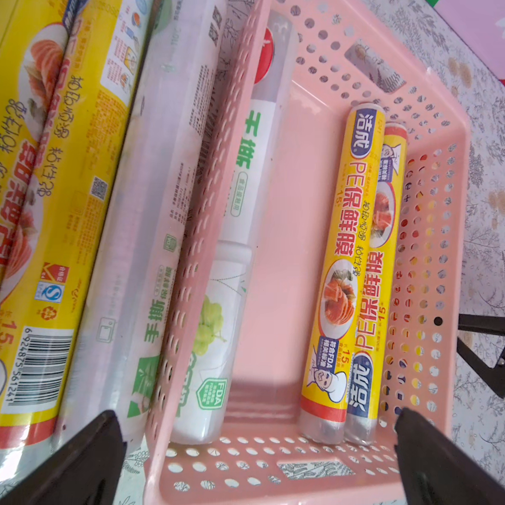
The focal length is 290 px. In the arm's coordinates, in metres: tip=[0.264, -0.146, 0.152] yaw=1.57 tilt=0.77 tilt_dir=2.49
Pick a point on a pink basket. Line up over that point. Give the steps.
Pink basket: pixel (254, 468)
Spot straight below the gripper: (185, 362)
Error right in the image ~ 0.044 m
Error up in the image ~ -0.065 m
Image right, in the arm's axes = (cos(yaw), sin(yaw)) = (cos(1.57), sin(1.57)) = (0.001, 1.000)
Image up, in the arm's axes = (-sin(yaw), cos(yaw)) = (-1.000, 0.001)
Move = error right * image right + error up * image up = 0.044 * (0.001, 1.000) + (-0.065) * (-1.000, 0.001) = (0.065, 0.044) m
Target = tip + move = (0.264, -0.146) + (0.065, 0.044) = (0.329, -0.102) m
Distance to move = sqrt(0.065**2 + 0.044**2) = 0.078 m
Lined up before moving (within 0.02 m)? 0.078 >= 0.02, so no
